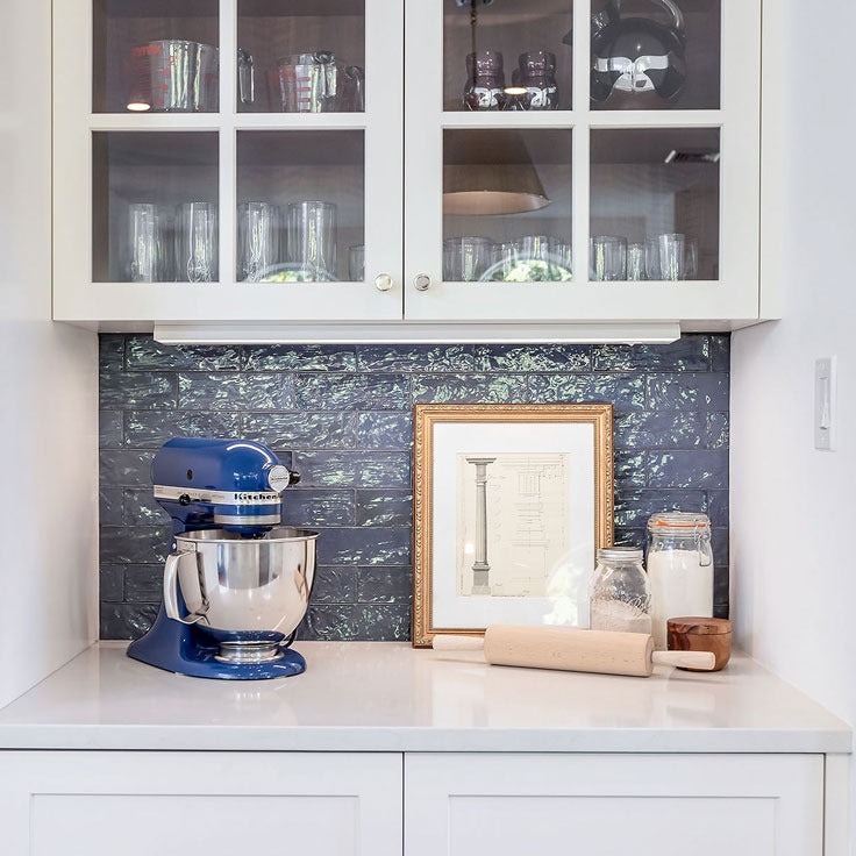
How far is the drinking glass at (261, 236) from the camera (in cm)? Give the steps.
Opposite edges: (255, 201), (255, 281)
Actual size: about 13.4 cm
Apparent size = 281 - 201 = 80 px
Focal length: about 1060 px
Depth = focal length * actual size / apparent size = 1060 * 13.4 / 80 = 177.6 cm
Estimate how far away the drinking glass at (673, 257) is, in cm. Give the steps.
Opposite edges: (671, 233), (671, 281)
Actual size: about 8.0 cm
Apparent size = 281 - 233 = 48 px
Depth = focal length * actual size / apparent size = 1060 * 8.0 / 48 = 176.7 cm
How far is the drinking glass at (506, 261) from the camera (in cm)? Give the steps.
Opposite edges: (502, 242), (502, 281)
Actual size: about 6.5 cm
Apparent size = 281 - 242 = 39 px
Depth = focal length * actual size / apparent size = 1060 * 6.5 / 39 = 176.7 cm
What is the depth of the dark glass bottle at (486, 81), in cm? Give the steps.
Opposite edges: (484, 51), (484, 111)
Actual size: about 9.9 cm
Apparent size = 111 - 51 = 60 px
Depth = focal length * actual size / apparent size = 1060 * 9.9 / 60 = 174.9 cm
